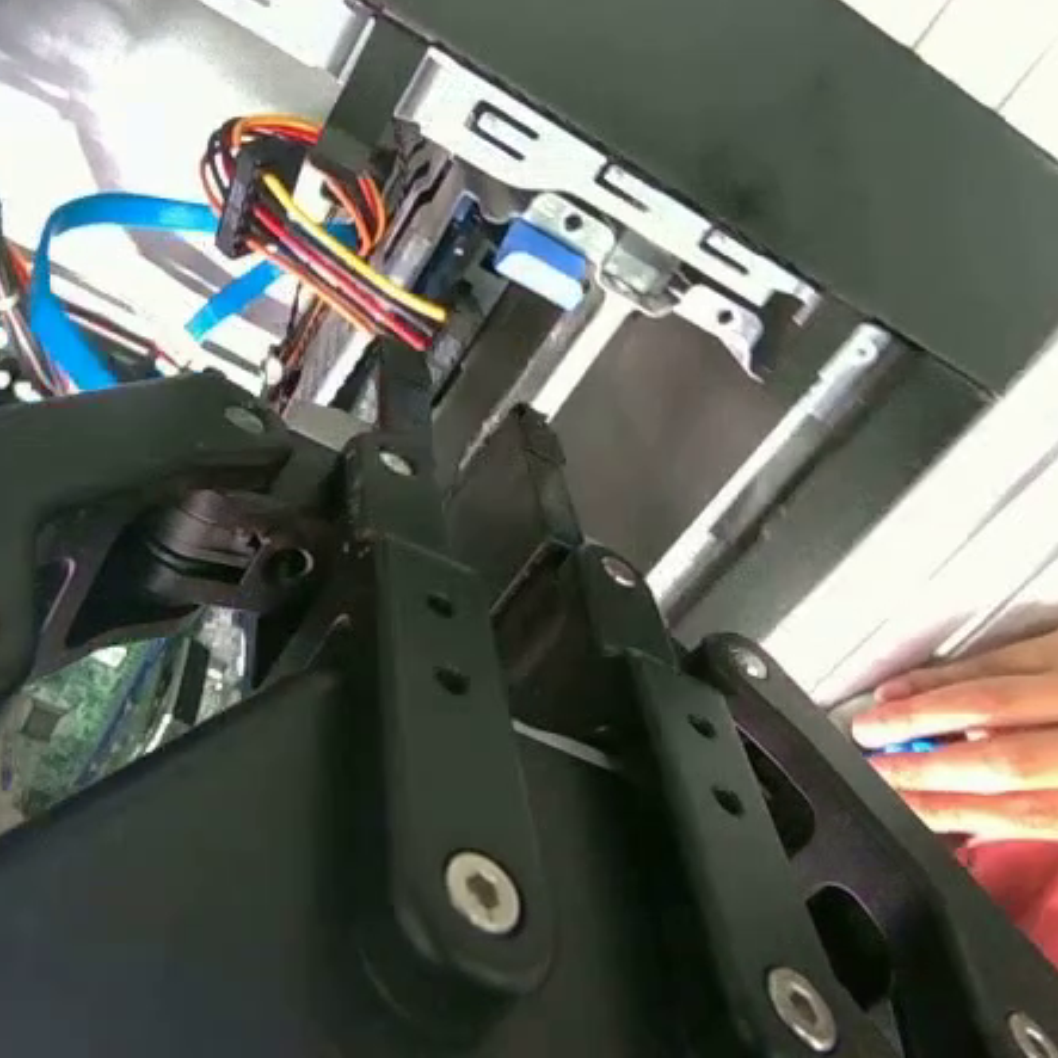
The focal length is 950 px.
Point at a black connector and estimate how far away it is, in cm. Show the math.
Position in the image: (263, 156)
Opposite edges: (242, 255), (275, 138)
Apparent size = sqrt((275 - 242)^2 + (255 - 138)^2) = 122 px
Actual size: about 2.4 cm
Depth = focal length * actual size / apparent size = 950 * 2.4 / 122 = 18.7 cm
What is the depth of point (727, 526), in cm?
19.4
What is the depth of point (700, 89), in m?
0.148
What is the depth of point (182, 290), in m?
0.344
